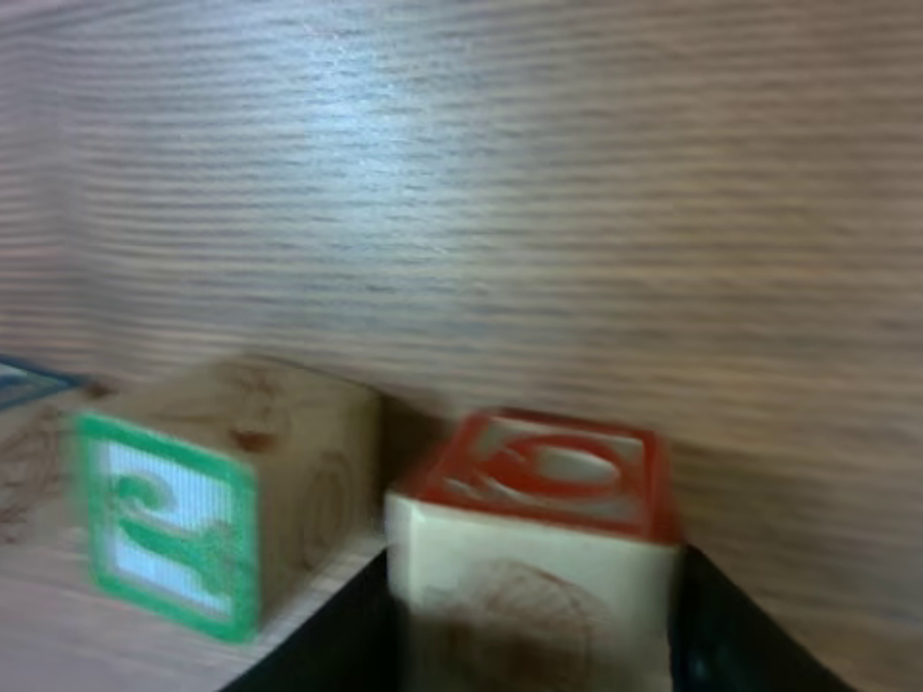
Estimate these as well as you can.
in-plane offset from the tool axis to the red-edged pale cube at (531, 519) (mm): 1 to the left, then 24 up
